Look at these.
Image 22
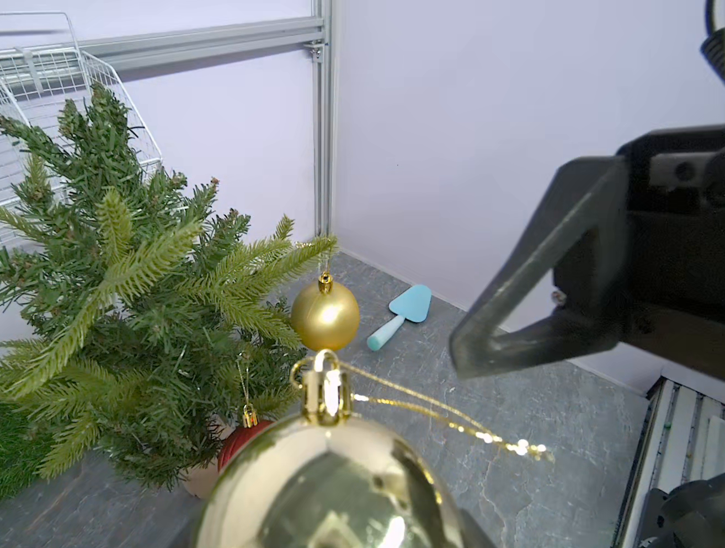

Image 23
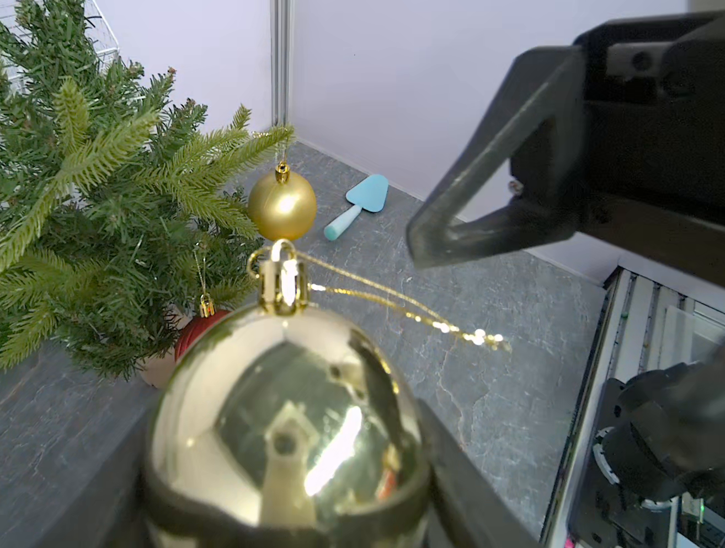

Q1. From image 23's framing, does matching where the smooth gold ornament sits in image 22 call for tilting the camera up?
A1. yes

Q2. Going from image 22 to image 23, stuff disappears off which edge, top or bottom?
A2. top

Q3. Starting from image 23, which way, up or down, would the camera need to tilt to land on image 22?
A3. up

